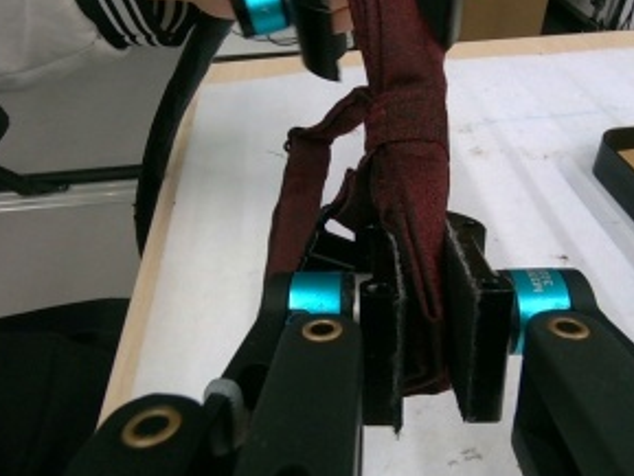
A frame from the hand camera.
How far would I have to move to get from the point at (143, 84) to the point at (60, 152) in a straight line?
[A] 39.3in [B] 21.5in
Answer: B
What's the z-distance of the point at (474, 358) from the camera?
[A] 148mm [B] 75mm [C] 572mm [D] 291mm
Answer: B
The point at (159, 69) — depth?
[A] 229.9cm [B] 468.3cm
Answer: A
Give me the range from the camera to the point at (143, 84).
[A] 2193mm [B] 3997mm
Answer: A
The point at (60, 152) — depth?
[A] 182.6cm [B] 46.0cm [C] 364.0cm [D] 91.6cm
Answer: A
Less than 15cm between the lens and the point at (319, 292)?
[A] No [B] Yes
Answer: B
